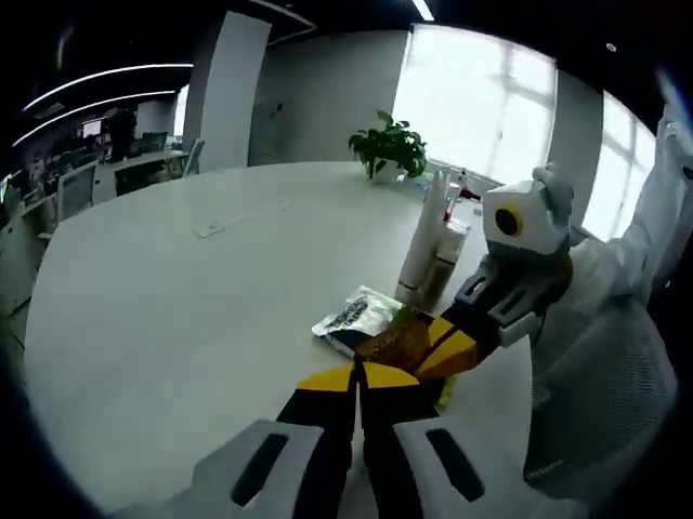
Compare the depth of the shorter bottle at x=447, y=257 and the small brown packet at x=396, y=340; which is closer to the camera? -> small brown packet
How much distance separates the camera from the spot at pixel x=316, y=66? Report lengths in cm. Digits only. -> 228.3
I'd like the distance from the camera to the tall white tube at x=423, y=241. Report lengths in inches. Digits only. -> 9.9
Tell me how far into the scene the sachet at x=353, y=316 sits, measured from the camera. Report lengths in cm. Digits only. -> 26.2
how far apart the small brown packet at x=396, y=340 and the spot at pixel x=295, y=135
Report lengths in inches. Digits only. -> 131.1
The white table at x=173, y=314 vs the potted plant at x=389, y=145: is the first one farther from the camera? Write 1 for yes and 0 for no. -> 0
